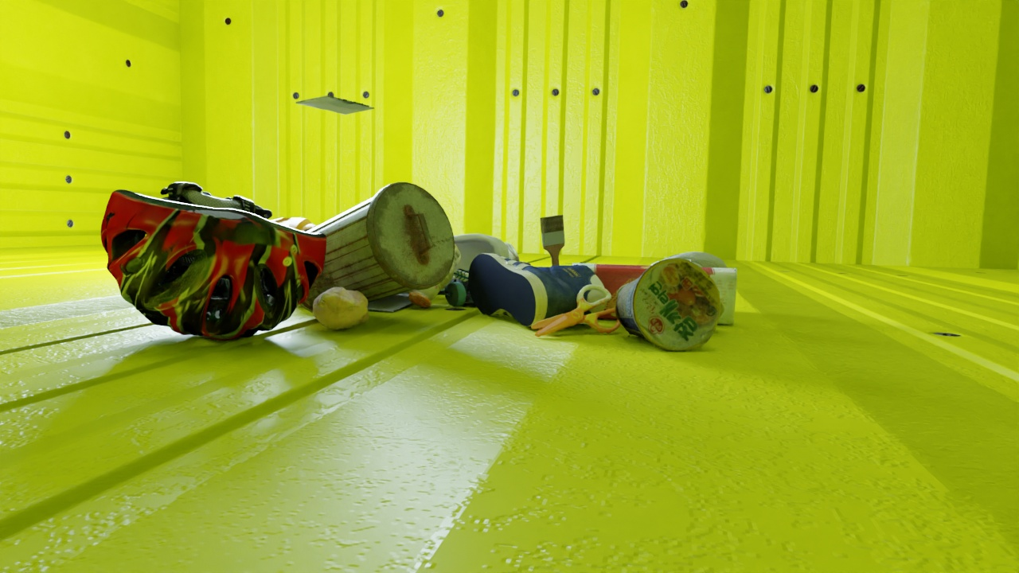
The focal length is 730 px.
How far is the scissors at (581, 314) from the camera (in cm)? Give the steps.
Opposite edges: (530, 327), (620, 323)
Real span across the view ≈ 10.9 cm
Span in pixels = sqrt((620 - 530)^2 + (327 - 323)^2) = 90 px
Depth = focal length * real span / span in pixels = 730 * 10.9 / 90 = 88.4 cm
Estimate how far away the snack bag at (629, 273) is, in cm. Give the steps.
Opposite edges: (584, 265), (736, 270)
Real span across the view ≈ 20.8 cm
Span in pixels = sqrt((736 - 584)^2 + (270 - 265)^2) = 152 px
Depth = focal length * real span / span in pixels = 730 * 20.8 / 152 = 99.9 cm
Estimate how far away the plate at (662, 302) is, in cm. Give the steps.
Opposite edges: (616, 296), (722, 305)
Real span across the view ≈ 13.5 cm
Span in pixels = sqrt((722 - 616)^2 + (305 - 296)^2) = 106 px
Depth = focal length * real span / span in pixels = 730 * 13.5 / 106 = 93.0 cm
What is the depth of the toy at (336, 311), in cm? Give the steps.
Opposite edges: (312, 308), (368, 308)
Real span across the view ≈ 6.6 cm
Span in pixels = 368 - 312 = 56 px
Depth = focal length * real span / span in pixels = 730 * 6.6 / 56 = 86.0 cm
